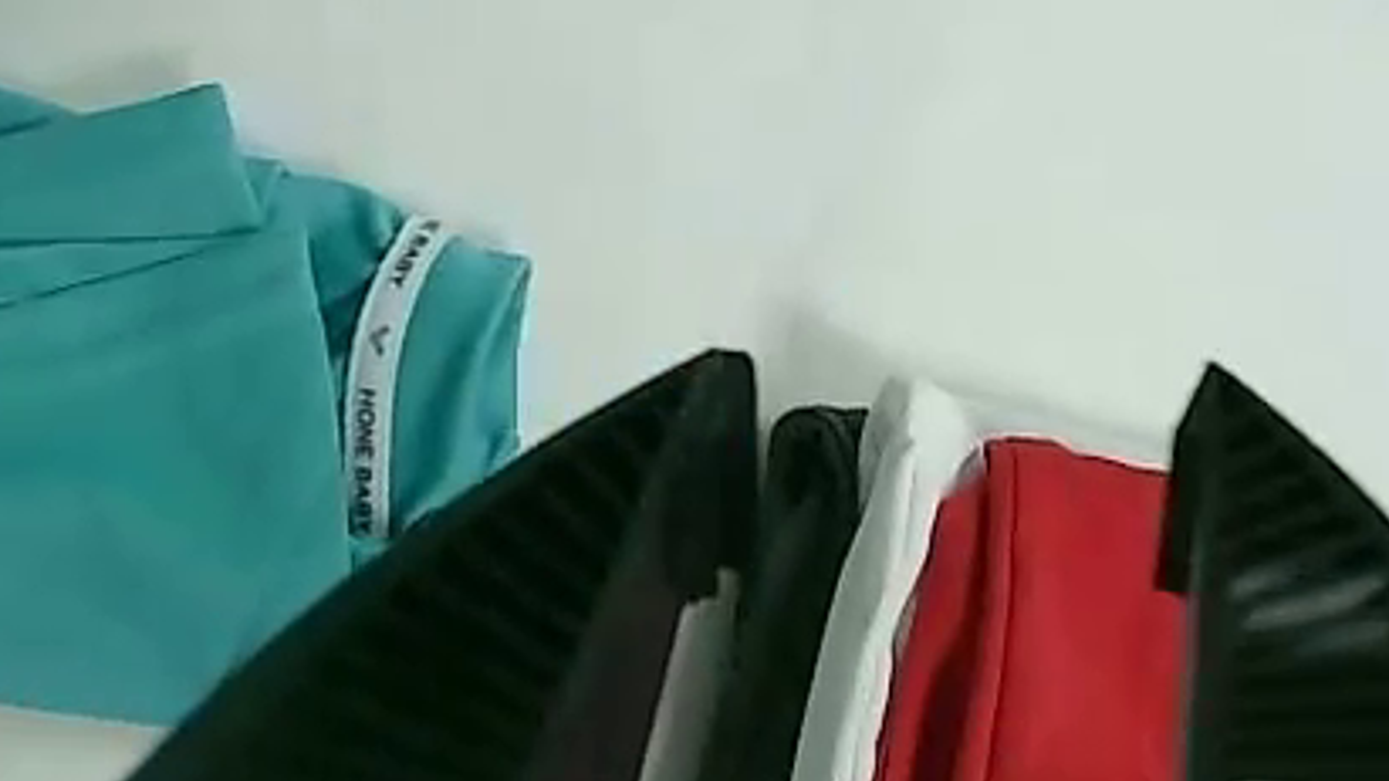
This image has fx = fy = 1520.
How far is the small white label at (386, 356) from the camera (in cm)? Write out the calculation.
True size: about 6.1 cm
Opposite edges: (351, 530), (414, 219)
Size in the image = sqrt((414 - 351)^2 + (530 - 219)^2) = 317 px
Distance = focal length * true size / size in the image = 1520 * 6.1 / 317 = 29.2 cm
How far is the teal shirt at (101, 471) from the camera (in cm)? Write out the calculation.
True size: about 11.0 cm
Opposite edges: (82, 712), (132, 106)
Size in the image = sqrt((132 - 82)^2 + (712 - 106)^2) = 608 px
Distance = focal length * true size / size in the image = 1520 * 11.0 / 608 = 27.5 cm
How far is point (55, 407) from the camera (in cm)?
27.7
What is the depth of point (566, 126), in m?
0.343
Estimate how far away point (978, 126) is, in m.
0.378
